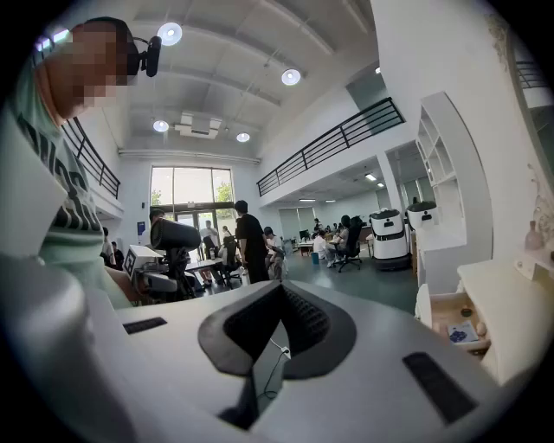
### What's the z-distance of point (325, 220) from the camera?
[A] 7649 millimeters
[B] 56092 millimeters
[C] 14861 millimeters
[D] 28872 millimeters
A

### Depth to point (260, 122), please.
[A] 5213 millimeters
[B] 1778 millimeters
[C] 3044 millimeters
A

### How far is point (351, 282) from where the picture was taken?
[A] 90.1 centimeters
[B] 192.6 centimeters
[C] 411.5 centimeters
B

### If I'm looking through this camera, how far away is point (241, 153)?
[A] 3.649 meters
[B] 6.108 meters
B

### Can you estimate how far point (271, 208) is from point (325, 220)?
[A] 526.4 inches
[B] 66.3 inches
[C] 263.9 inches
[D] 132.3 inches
D

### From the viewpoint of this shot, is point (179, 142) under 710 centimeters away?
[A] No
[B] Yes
B

